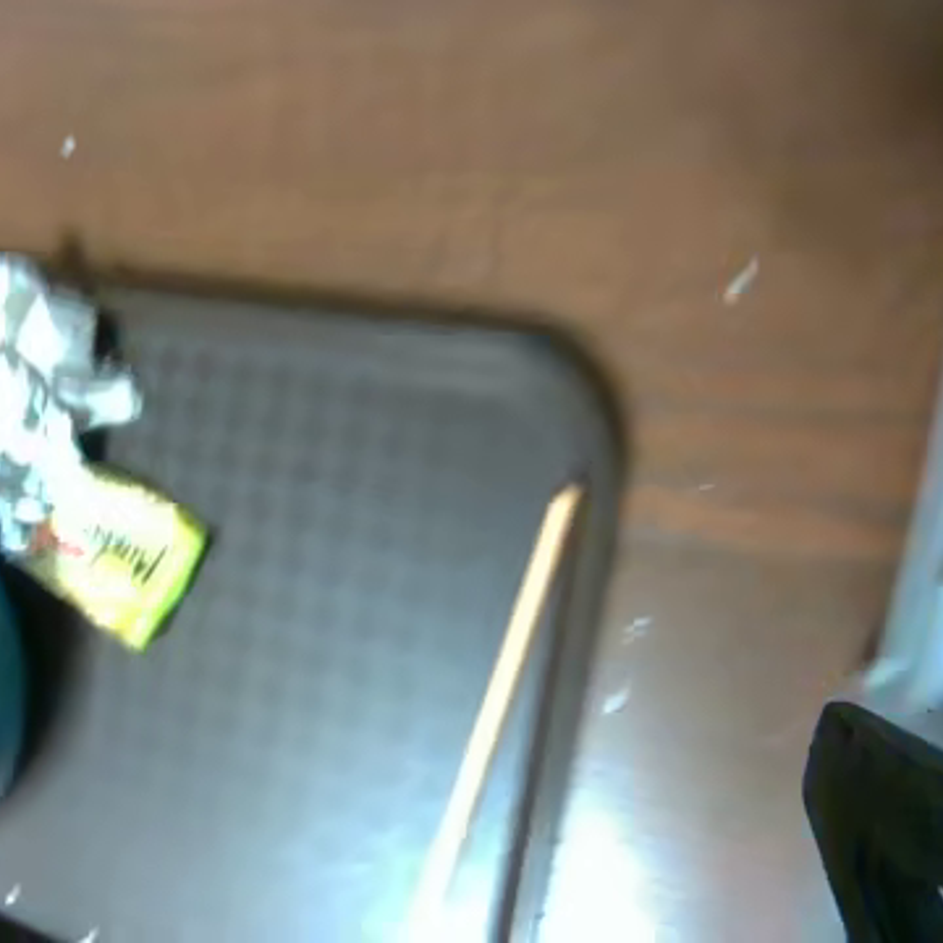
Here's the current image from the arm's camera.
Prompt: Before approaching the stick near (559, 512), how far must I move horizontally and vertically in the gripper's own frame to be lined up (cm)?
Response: Shift 6.4 centimetres to the right and 6.9 centimetres down.

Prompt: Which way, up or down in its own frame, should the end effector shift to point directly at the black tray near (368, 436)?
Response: Go down.

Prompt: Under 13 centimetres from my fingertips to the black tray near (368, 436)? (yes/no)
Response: No

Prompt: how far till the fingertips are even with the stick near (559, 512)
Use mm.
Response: Approx. 198 millimetres.

